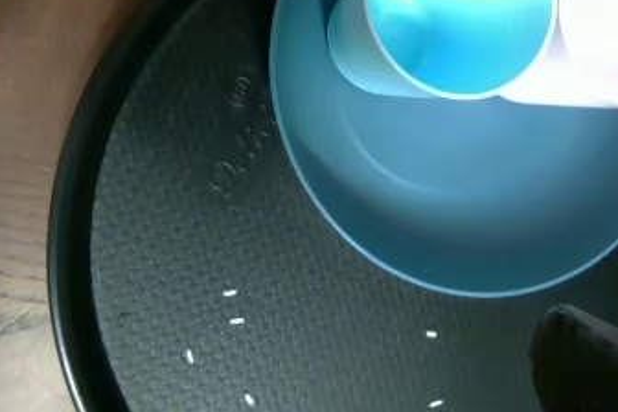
gap fingertips the round black tray seen at (x=186, y=221): 0.189 metres
left/right shift for the light-blue cup seen at (x=444, y=11): 0.086 metres to the right
forward gap from the fingertips along the tool axis to the light-blue cup seen at (x=444, y=11): 0.196 metres
